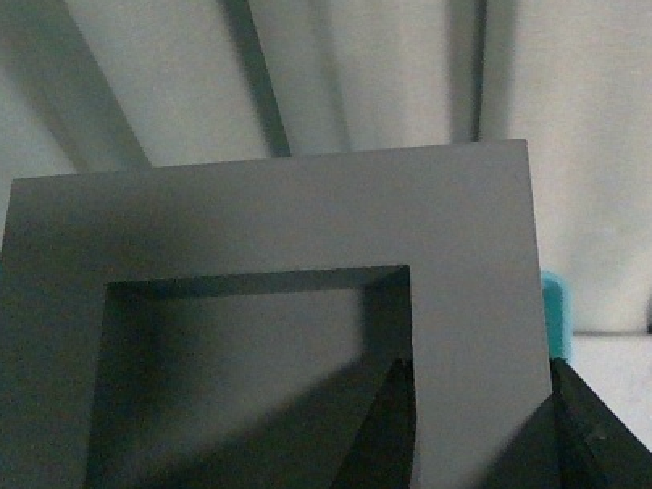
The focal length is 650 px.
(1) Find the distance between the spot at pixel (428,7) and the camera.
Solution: roughly 23.1 cm
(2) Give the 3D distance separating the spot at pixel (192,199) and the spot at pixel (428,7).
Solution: roughly 16.1 cm
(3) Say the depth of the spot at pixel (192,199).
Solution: roughly 10.5 cm
